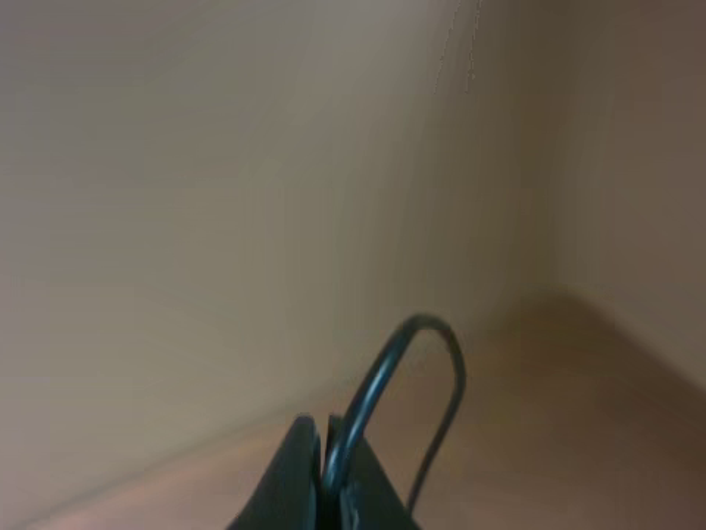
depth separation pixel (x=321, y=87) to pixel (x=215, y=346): 12.8 centimetres
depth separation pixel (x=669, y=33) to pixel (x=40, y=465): 15.5 centimetres
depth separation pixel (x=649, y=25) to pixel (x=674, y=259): 10.6 centimetres
